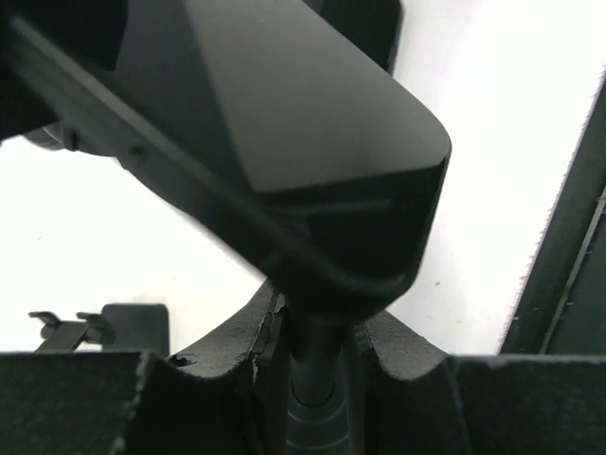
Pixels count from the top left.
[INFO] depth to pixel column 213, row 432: 6cm
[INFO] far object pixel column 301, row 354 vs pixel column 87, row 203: Pixel column 87, row 203
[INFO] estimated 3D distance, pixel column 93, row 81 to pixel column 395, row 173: 6cm
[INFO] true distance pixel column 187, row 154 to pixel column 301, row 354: 7cm
